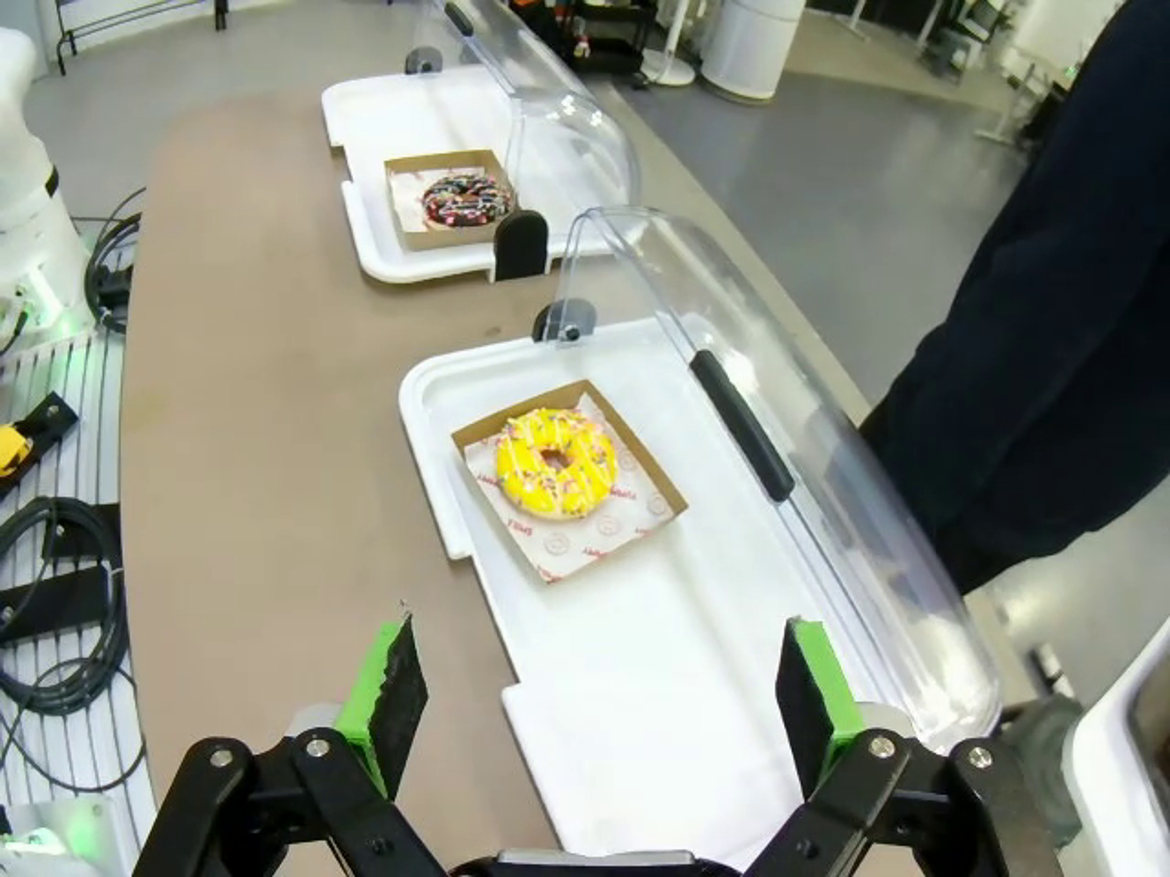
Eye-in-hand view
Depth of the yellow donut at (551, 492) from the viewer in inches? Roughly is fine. 19 inches
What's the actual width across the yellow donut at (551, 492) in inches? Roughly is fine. 4 inches
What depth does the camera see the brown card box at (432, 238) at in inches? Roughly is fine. 25 inches
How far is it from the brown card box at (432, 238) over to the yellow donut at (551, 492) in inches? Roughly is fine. 12 inches
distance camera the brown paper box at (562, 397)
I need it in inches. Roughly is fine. 21 inches
